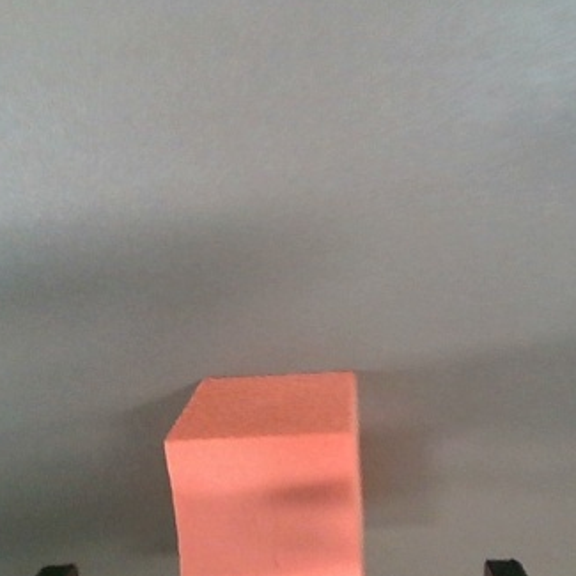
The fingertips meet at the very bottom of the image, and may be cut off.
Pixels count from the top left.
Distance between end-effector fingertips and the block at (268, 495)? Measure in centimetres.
approx 3.4 centimetres

